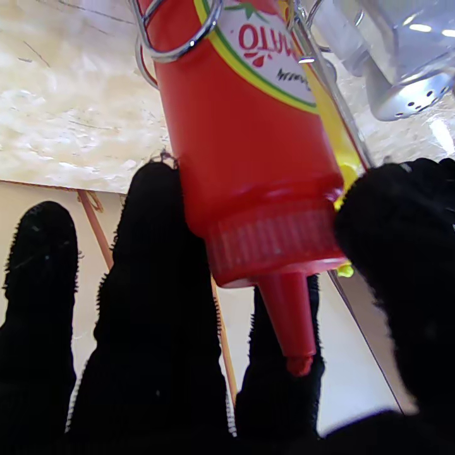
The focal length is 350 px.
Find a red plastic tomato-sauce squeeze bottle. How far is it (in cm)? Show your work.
Position in the image: (249, 145)
Opposite edges: (184, 196), (335, 159)
Apparent span = √((335 − 184)² + (196 − 159)²) = 155 px
Physical span ≈ 4.1 cm
Depth = focal length × physical span / apparent span = 350 × 4.1 / 155 = 9.3 cm
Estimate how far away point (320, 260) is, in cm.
8.1
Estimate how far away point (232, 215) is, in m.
0.085
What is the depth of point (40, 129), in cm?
26.6
